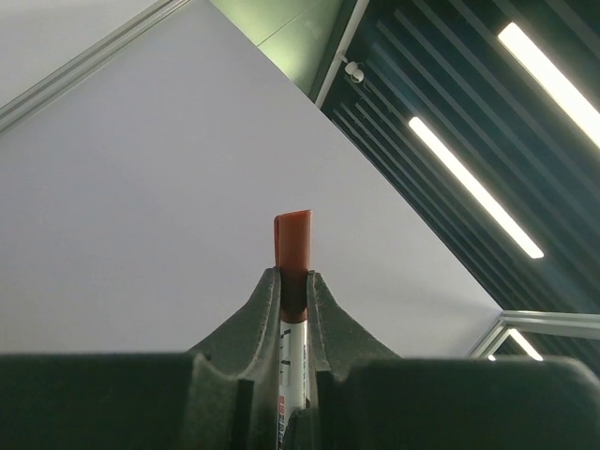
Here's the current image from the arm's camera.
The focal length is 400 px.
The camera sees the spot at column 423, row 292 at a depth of 2.8 feet.
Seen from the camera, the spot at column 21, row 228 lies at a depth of 2.6 feet.
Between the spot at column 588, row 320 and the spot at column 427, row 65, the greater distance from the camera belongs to the spot at column 427, row 65.
